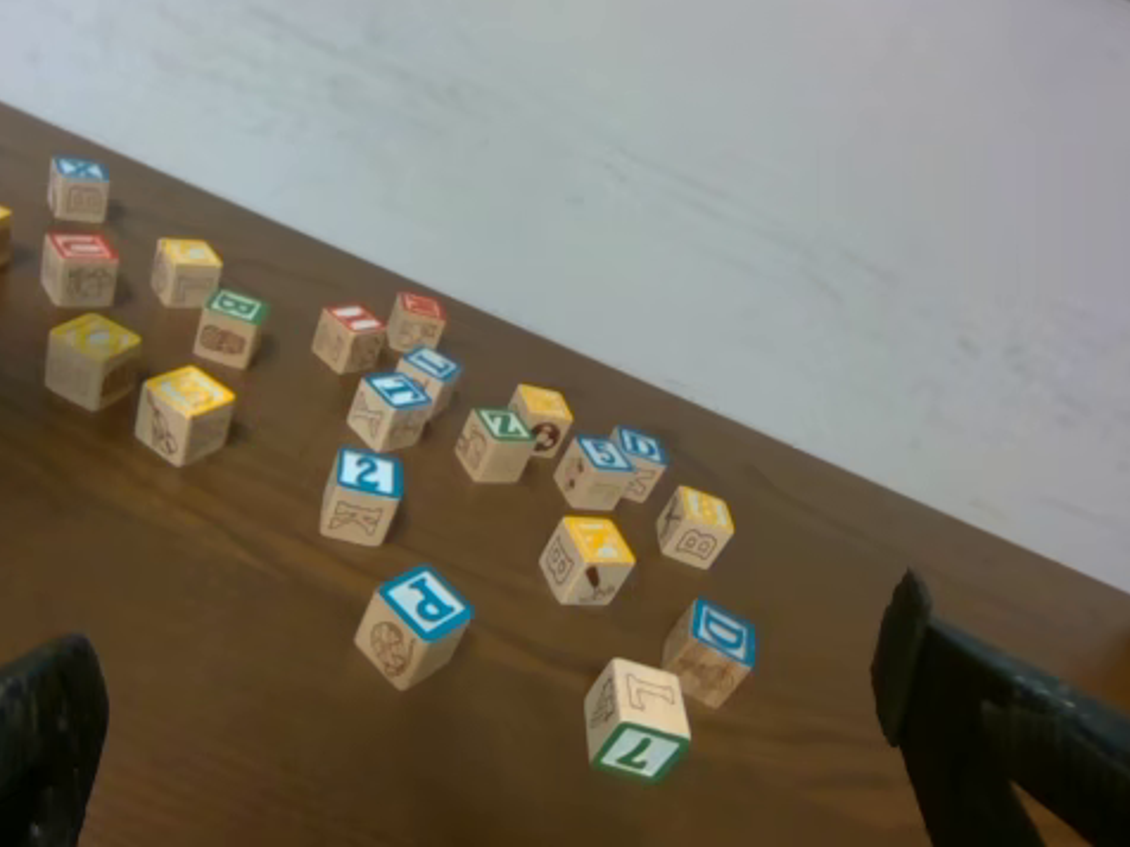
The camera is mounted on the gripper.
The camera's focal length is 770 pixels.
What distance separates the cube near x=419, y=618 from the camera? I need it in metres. around 0.289 m
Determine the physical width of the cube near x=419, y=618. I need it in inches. around 1.6 in
